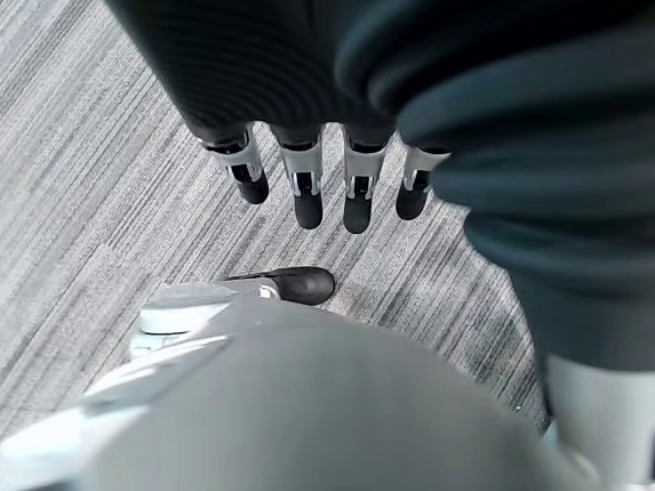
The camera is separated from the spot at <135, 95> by 61.1 cm.
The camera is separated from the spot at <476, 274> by 55.3 cm.
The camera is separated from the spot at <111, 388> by 17.3 cm.
